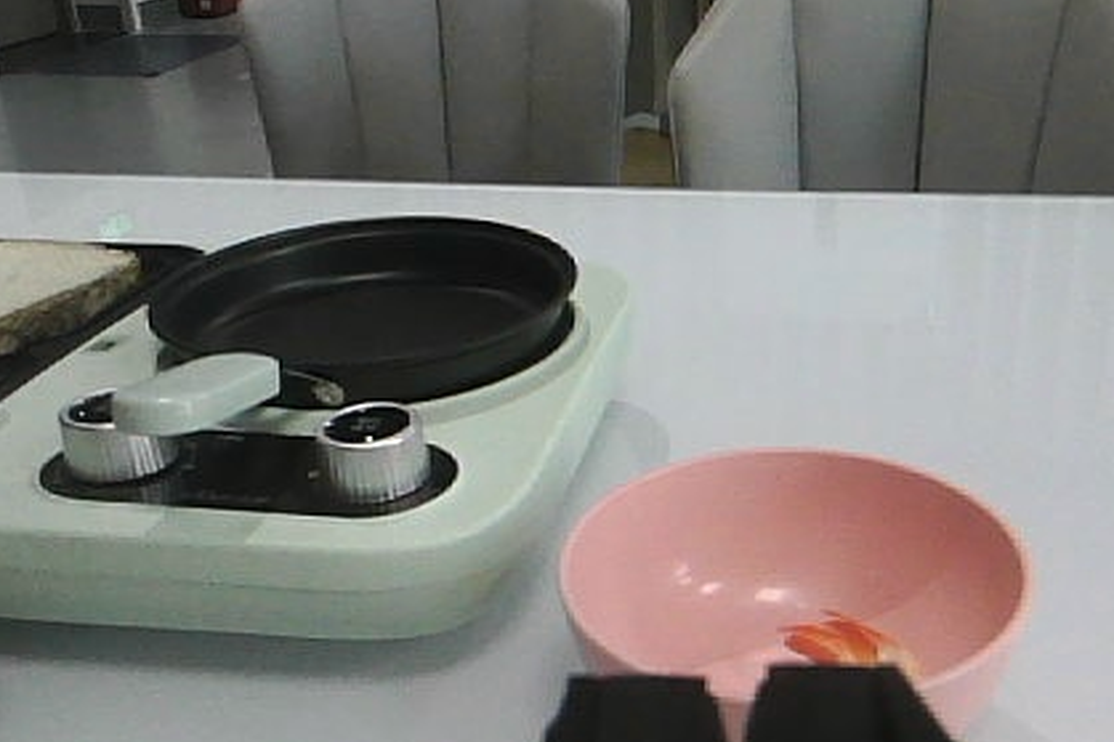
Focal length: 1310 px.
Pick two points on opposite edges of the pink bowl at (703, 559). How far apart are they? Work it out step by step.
Actual span: about 12.7 cm
Opposite edges: (565, 605), (1024, 583)
Span in the image = sqrt((1024 - 565)^2 + (605 - 583)^2) = 460 px
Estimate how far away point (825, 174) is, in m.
1.325
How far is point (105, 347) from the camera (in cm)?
51.1
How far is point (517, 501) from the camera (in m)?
0.401
